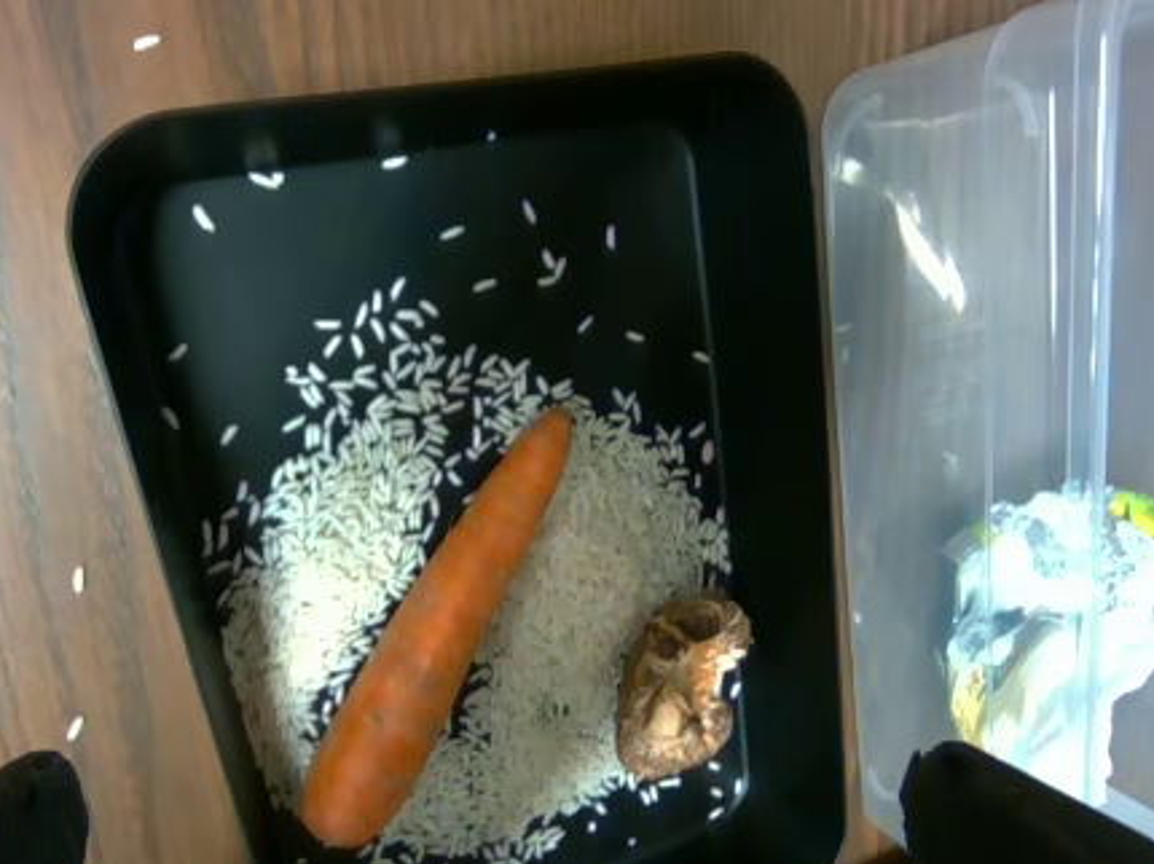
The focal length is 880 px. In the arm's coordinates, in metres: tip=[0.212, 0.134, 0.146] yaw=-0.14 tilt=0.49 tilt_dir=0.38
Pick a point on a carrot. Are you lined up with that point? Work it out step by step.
Carrot: at (393, 715)
Where the gripper would land: (250, 498)
Error right in the image ≈ 0.030 m
Error up in the image ≈ -0.056 m
Image right, in the arm's axes = (cos(yaw), sin(yaw)) = (cos(-0.14), sin(-0.14)) = (0.990, -0.140)
Image up, in the arm's axes = (-sin(yaw), cos(yaw)) = (0.140, 0.990)
Move = error right × image right + error up × image up = 0.030 × (0.990, -0.140) + (-0.056) × (0.140, 0.990) = (0.022, -0.060) m
Goal = tip + move = (0.212, 0.134) + (0.022, -0.060) = (0.234, 0.074) m
Length of the move = √(0.022² + (-0.060)²) = 0.064 m
Lined up (within 0.02 m)? 0.064 ≥ 0.02, so no
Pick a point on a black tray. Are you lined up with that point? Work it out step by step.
Black tray: at (656, 148)
Where the gripper would land: (250, 498)
Error right in the image ≈ 0.122 m
Error up in the image ≈ 0.095 m
Image right, in the arm's axes = (cos(yaw), sin(yaw)) = (cos(-0.14), sin(-0.14)) = (0.990, -0.140)
Image up, in the arm's axes = (-sin(yaw), cos(yaw)) = (0.140, 0.990)
Move = error right × image right + error up × image up = 0.122 × (0.990, -0.140) + 0.095 × (0.140, 0.990) = (0.134, 0.077) m
Goal = tip + move = (0.212, 0.134) + (0.134, 0.077) = (0.346, 0.211) m
Length of the move = √(0.134² + 0.077²) = 0.155 m
Lined up (within 0.02 m)? 0.155 ≥ 0.02, so no
